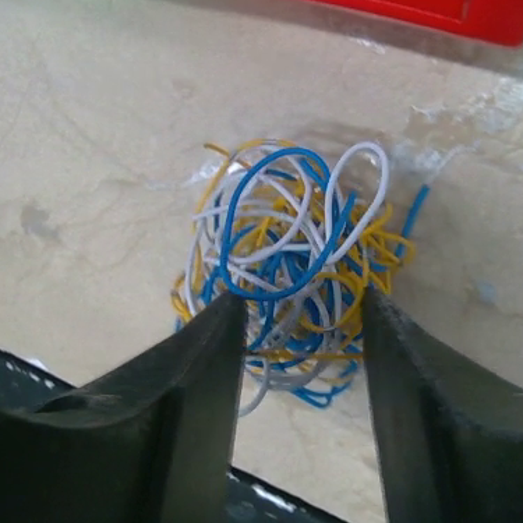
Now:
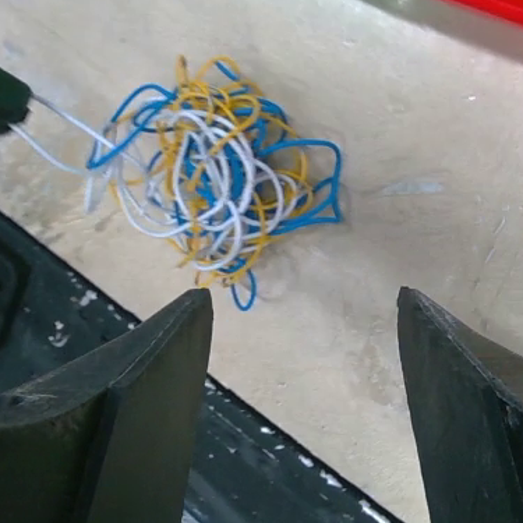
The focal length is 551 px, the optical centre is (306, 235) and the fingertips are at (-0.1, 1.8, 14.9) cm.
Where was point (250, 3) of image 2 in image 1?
[26, 20]
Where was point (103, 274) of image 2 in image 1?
out of view
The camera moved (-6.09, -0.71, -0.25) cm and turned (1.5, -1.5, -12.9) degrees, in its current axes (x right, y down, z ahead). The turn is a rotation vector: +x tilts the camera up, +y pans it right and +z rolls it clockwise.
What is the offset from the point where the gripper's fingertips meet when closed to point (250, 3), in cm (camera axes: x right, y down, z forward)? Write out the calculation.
Same point in image 1: (26, 20)
Lens distortion: small
With the camera's turn undone = (26, 20) rotated by (-1.5, 1.5, 12.9) degrees = (99, -15)
Disparity in x = 99 - 250 = -151 px
Pixels from centre = 99 - 306 = -207 px
Depth = (focal length * move right - pixels from centre * move ahead) / disparity = (551 * (-6.09) - (-207) * (-0.25)) / (-151) = (-3355.59 - 51.75) / (-151) = -3407.34 / (-151) = 22.6 cm
Right of the camera = (x - centre x) * depth / focal length = (250 - 306) * 22.6 / 551 = -2.3 cm
Down from the camera = (y - centre y) * depth / focal length = (3 - 235) * 22.6 / 551 = -9.5 cm
From the fingertips = (right, down, depth) - fingertips = (-2.3, -9.5, 22.6) - (-0.1, 1.8, 14.9) = (-2.2, -11.3, 7.7) cm
Would closing now pinch that exact spot? no
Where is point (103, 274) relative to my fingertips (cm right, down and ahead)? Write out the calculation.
Same point in image 1: out of view, so can't triangulate
Depth by eye: about 26.9 cm
Right of the camera = (x - centre x) * depth / focal length = (103 - 306) * 26.9 / 551 = -9.9 cm
Down from the camera = (y - centre y) * depth / focal length = (274 - 235) * 26.9 / 551 = 1.9 cm
From the fingertips = (right, down, depth) - fingertips = (-9.9, 1.9, 26.9) - (-0.1, 1.8, 14.9) = (-9.8, 0.1, 12.0) cm
Would closing now pinch that exact spot? no
